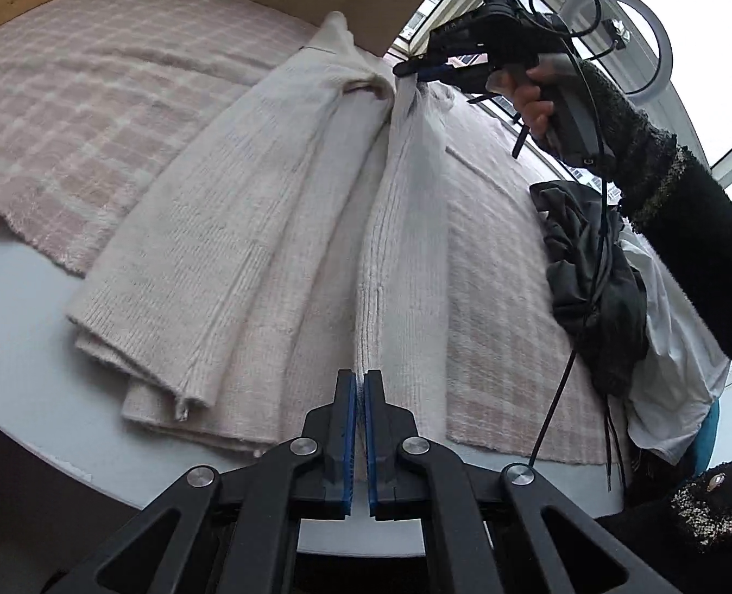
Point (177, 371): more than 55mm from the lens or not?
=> yep
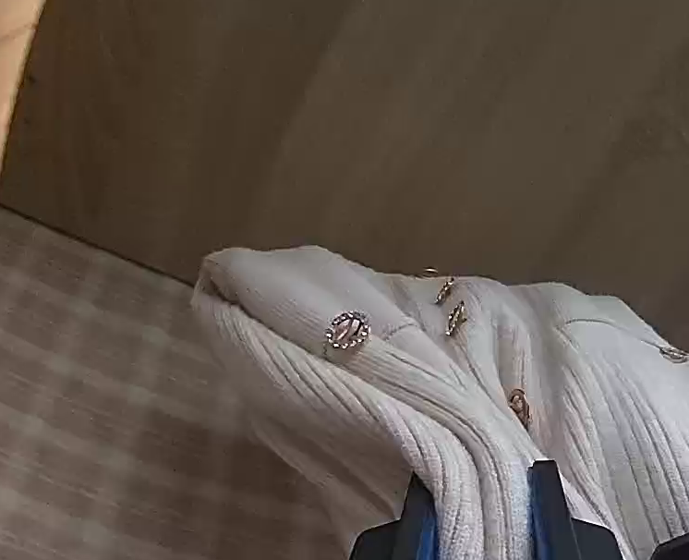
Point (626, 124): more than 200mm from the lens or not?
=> yep
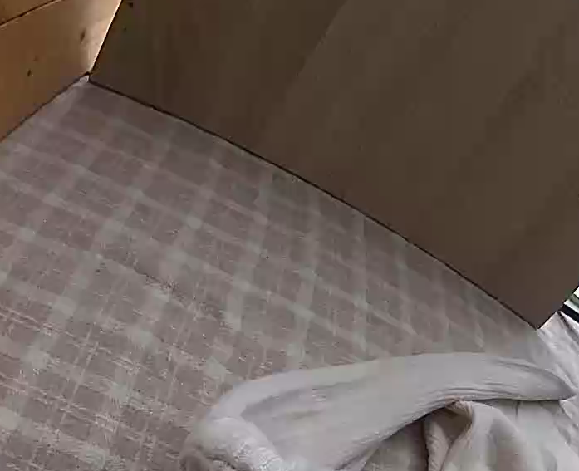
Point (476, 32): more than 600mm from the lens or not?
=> nope
